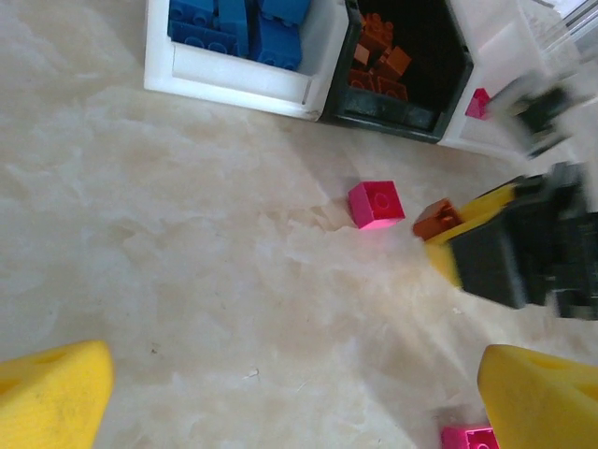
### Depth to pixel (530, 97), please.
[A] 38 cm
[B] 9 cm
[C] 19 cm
C

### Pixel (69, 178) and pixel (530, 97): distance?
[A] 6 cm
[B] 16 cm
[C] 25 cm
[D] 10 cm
C

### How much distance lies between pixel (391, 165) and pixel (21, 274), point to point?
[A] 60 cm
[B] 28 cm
B

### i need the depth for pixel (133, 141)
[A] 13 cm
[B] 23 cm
B

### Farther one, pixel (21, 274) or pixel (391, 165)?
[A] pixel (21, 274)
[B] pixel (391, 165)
B

